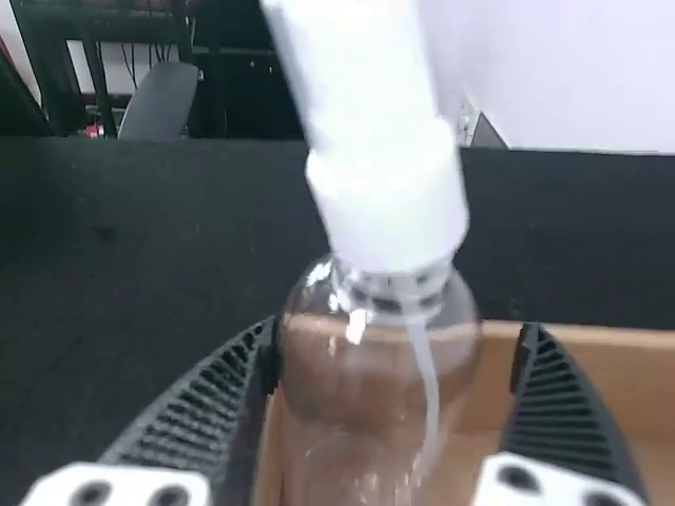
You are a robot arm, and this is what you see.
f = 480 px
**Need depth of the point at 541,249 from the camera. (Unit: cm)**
~25.7 centimeters

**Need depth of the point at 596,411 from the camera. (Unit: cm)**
~8.7 centimeters

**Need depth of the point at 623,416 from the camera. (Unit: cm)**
~16.4 centimeters

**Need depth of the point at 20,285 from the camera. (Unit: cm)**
~21.8 centimeters

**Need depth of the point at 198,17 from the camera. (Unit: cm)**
~113.7 centimeters

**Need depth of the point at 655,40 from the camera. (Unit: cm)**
~65.9 centimeters

